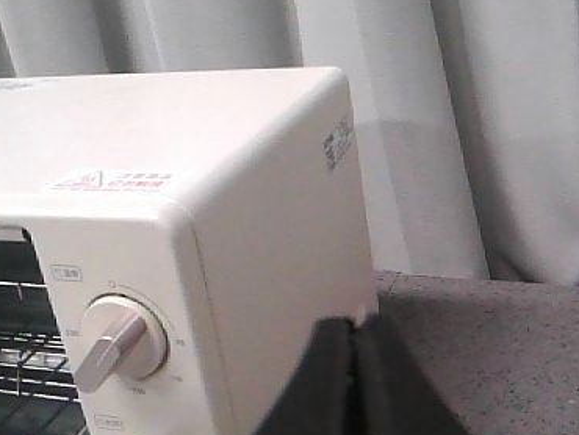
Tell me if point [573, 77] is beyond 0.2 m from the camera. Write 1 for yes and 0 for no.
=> 1
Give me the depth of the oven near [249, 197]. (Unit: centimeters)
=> Close to 33.1 cm.
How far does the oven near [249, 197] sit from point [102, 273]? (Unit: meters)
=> About 0.067 m apart.
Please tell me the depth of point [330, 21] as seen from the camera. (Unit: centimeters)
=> Around 55.0 cm.
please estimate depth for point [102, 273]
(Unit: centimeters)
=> I'd estimate 30.4 cm.
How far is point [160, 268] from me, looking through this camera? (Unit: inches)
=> The camera is 11.4 in from point [160, 268].
